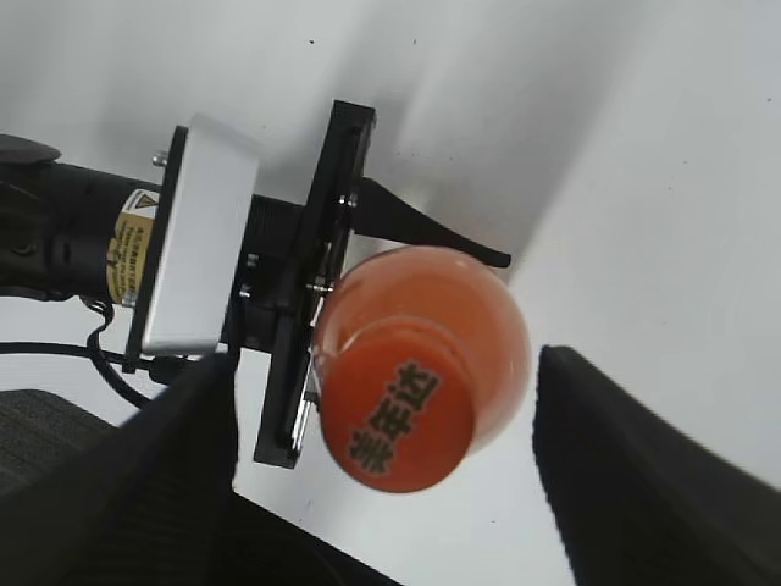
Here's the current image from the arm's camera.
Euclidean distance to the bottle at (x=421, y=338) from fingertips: 17 mm
